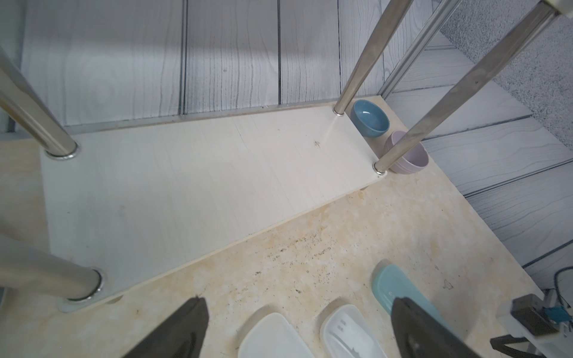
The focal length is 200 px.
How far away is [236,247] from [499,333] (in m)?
0.548

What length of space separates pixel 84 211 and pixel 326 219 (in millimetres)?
339

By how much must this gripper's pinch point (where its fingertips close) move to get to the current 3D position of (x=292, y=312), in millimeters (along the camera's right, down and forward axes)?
(-3, 118, 199)

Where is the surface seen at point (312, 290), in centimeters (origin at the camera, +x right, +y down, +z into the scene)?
(3.1, 14.9, 32.0)

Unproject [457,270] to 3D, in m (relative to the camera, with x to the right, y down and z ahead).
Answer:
(0.364, 0.168, 0.446)

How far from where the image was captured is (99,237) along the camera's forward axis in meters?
0.208

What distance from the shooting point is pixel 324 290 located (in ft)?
1.071

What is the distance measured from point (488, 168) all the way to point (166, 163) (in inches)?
30.72

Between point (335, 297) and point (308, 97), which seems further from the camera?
point (308, 97)

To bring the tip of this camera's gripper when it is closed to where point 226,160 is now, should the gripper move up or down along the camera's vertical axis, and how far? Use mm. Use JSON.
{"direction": "up", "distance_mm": 91}

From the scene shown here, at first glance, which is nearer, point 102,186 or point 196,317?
point 196,317

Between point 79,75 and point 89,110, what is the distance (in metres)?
0.053

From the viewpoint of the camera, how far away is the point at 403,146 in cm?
35.2

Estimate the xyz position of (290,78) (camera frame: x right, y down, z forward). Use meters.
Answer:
(-0.007, -0.257, 0.495)

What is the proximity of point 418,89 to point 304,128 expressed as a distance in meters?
0.486

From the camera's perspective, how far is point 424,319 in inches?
2.96

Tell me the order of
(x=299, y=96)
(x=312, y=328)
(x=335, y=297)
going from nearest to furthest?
(x=312, y=328)
(x=335, y=297)
(x=299, y=96)

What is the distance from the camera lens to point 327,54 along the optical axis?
50.1cm

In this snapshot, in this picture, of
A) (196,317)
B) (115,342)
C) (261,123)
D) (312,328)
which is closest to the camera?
(196,317)

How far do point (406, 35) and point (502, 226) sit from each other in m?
0.586

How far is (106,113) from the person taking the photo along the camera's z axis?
1.089 feet

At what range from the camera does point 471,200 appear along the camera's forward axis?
613 mm

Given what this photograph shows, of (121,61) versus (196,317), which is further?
(121,61)

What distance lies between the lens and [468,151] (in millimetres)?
590

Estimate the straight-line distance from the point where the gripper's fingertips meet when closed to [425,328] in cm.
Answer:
5.3

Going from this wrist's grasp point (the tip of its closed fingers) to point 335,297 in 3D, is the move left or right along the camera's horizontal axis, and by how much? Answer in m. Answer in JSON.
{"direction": "right", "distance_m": 0.068}

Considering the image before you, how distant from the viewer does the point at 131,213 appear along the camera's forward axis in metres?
0.228
